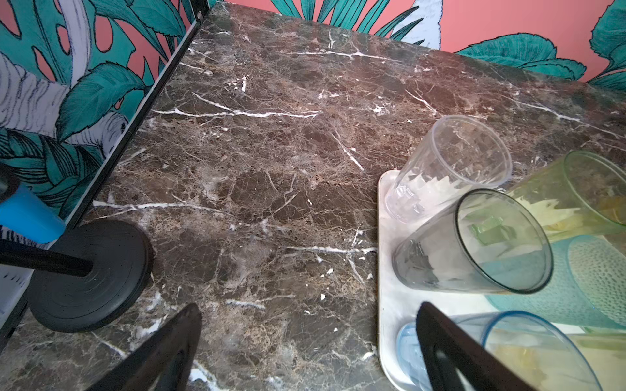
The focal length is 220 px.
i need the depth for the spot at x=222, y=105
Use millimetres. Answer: about 393 millimetres
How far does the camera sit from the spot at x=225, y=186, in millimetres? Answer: about 328 millimetres
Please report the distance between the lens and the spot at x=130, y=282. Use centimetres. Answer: about 24.7 centimetres
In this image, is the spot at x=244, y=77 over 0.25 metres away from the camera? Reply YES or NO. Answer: YES
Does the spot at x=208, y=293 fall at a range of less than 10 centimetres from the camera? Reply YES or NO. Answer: NO
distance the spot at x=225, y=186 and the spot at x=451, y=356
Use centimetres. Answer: about 31.1 centimetres
